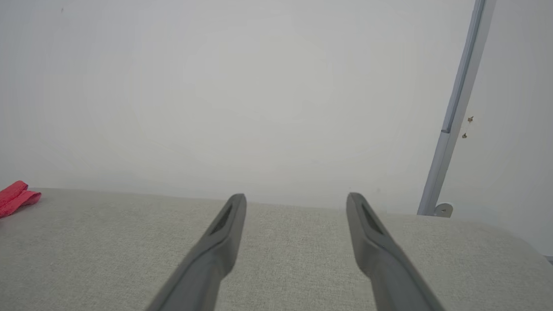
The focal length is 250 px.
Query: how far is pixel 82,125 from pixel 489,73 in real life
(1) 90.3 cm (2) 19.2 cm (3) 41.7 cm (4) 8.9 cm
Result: 1
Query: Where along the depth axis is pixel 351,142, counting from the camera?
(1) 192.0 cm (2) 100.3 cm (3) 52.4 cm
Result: 3
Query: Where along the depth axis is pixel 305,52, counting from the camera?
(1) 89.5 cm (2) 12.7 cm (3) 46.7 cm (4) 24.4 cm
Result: 3
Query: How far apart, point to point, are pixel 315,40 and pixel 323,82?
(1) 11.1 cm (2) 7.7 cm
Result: 2
